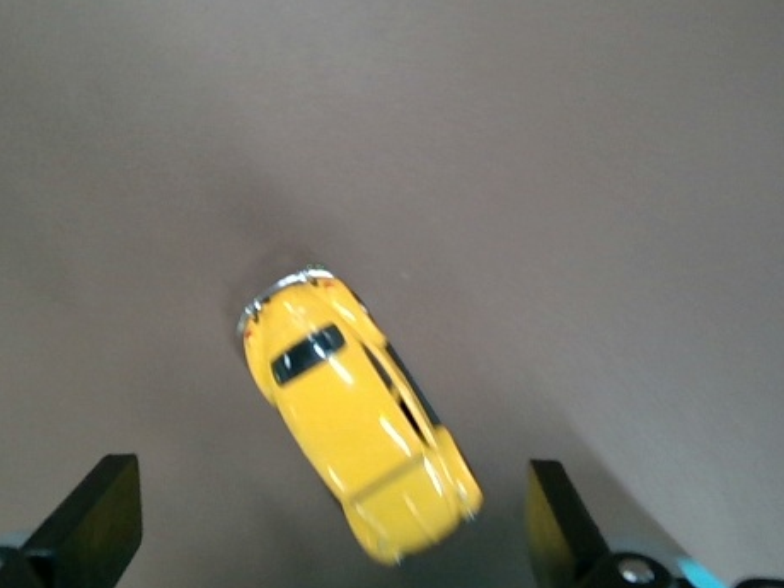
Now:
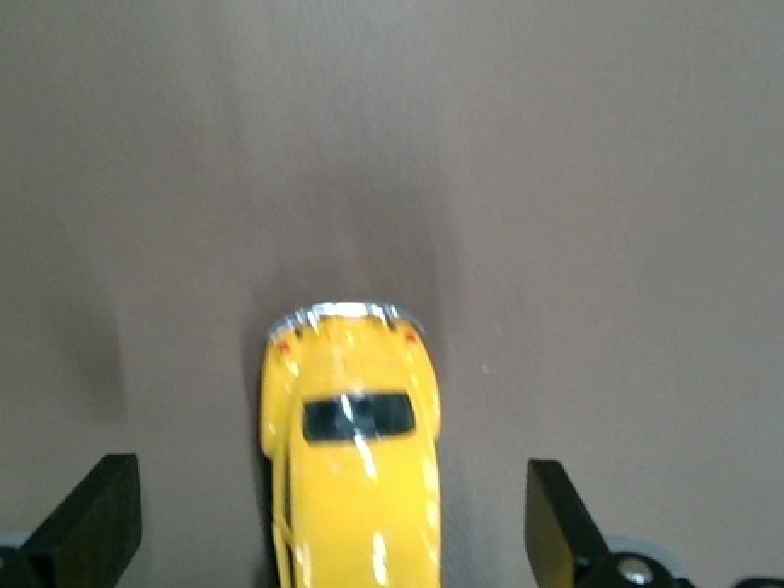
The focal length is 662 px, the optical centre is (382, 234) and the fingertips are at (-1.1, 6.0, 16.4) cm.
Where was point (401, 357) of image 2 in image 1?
[324, 301]
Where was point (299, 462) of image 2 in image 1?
[284, 403]
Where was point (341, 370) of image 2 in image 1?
[286, 329]
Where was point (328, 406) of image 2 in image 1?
[284, 357]
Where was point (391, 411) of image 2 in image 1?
[325, 342]
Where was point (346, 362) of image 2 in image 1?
[287, 322]
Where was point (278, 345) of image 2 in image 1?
[247, 332]
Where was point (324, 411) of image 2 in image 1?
[283, 362]
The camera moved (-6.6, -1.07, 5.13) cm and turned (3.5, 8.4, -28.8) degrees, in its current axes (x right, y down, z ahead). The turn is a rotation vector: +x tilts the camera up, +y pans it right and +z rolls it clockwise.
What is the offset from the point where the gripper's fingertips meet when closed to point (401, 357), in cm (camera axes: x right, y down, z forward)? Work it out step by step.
Match in image 1: (324, 301)
Lens distortion: small
With the camera's turn undone = (324, 301) rotated by (-3.5, -8.4, 28.8) degrees = (191, 281)
Parallax in x = 191 - 401 = -210 px
Pixels from centre = 191 - 382 = -191 px
Depth = (focal length * move right - pixels from centre * move ahead) / parallax = (662 * (-6.6) - (-191) * 5.13) / (-210) = (-4369.2 - (-979.83)) / (-210) = -3389.37 / (-210) = 16.1 cm
Right of the camera = (x - centre x) * depth / focal length = (401 - 382) * 16.1 / 662 = 0.5 cm
Down from the camera = (y - centre y) * depth / focal length = (357 - 234) * 16.1 / 662 = 3.0 cm
From the fingertips = (right, down, depth) - fingertips = (0.5, 3.0, 16.1) - (-1.1, 6.0, 16.4) = (1.6, -3.0, -0.3) cm
Between the fingers? no
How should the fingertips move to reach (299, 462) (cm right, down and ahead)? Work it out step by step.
Match in image 1: (284, 403)
Lens distortion: small
With the camera's turn undone = (284, 403) rotated by (-3.5, -8.4, 28.8) degrees = (99, 356)
Parallax in x = 99 - 299 = -200 px
Pixels from centre = 99 - 382 = -283 px
Depth = (focal length * move right - pixels from centre * move ahead) / parallax = (662 * (-6.6) - (-283) * 5.13) / (-200) = (-4369.2 - (-1451.79)) / (-200) = -2917.41 / (-200) = 14.6 cm
Right of the camera = (x - centre x) * depth / focal length = (299 - 382) * 14.6 / 662 = -1.8 cm
Down from the camera = (y - centre y) * depth / focal length = (462 - 234) * 14.6 / 662 = 5.0 cm
From the fingertips = (right, down, depth) - fingertips = (-1.8, 5.0, 14.6) - (-1.1, 6.0, 16.4) = (-0.7, -1.0, -1.8) cm
Between the fingers? maybe
